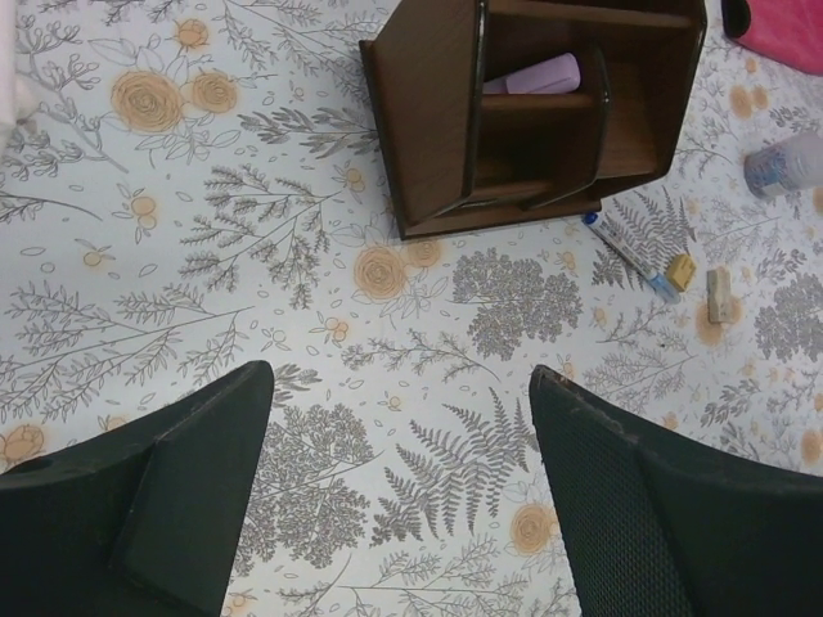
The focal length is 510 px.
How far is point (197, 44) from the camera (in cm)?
32.2
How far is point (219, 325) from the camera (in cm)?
31.6
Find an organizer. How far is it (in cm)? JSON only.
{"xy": [607, 148], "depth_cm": 34.7}
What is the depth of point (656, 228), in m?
0.492
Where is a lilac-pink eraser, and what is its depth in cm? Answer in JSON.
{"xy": [556, 76], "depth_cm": 31.5}
